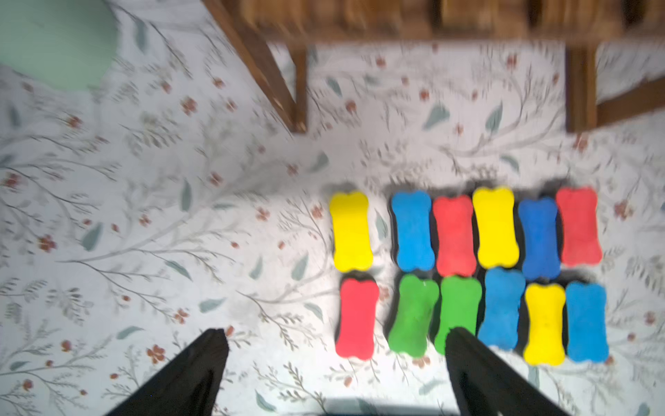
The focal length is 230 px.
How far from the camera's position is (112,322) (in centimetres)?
24.8

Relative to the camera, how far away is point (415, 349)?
22.4 centimetres

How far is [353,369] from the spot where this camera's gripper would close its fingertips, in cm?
18.4

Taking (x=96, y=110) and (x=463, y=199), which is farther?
(x=96, y=110)

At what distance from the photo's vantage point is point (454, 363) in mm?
89

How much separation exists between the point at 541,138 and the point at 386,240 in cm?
19.1

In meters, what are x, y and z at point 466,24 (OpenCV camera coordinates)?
(0.059, -0.075, 0.102)

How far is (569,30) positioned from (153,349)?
0.392 meters

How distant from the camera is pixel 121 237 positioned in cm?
25.0

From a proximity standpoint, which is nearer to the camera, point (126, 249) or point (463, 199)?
point (463, 199)

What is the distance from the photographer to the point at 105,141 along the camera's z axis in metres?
0.253

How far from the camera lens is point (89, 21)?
8.86 inches

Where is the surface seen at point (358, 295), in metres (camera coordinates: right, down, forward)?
(0.026, 0.079, 0.225)

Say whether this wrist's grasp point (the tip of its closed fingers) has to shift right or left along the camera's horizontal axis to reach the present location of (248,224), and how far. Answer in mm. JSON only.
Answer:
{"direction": "left", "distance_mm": 90}

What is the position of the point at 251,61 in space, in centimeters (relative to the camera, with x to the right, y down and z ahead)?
(-4.5, -7.7, 13.1)

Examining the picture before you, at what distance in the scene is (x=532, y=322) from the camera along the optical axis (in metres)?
0.220

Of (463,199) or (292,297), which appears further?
(292,297)

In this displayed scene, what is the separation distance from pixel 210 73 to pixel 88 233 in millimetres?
208

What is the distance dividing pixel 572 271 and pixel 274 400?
33.3 centimetres

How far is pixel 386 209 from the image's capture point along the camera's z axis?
24.6 centimetres

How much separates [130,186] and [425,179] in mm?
317

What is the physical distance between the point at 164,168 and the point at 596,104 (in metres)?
0.439

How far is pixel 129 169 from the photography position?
0.827 feet

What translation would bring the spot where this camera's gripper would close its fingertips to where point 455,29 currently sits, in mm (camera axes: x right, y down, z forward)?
(56, -125, 10)

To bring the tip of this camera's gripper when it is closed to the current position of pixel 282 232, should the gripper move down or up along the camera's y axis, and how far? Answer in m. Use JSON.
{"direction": "up", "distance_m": 0.026}
